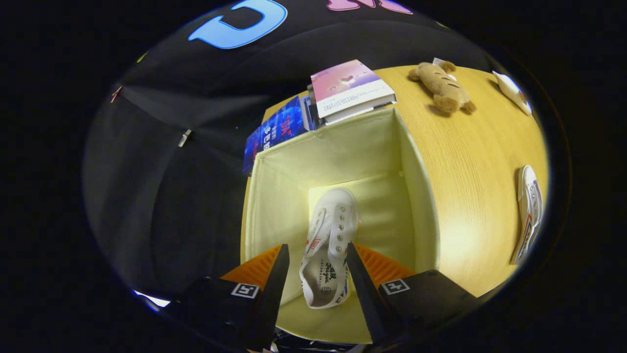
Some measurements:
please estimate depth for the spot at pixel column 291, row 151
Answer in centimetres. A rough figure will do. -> 21 centimetres
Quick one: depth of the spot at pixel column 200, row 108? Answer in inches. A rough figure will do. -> 22 inches
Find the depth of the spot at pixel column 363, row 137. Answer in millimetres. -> 180 millimetres
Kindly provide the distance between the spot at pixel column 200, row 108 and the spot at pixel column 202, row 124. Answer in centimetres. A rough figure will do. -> 11 centimetres
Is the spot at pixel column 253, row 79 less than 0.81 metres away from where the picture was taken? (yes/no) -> yes
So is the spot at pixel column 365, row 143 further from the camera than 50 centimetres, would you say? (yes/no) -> no
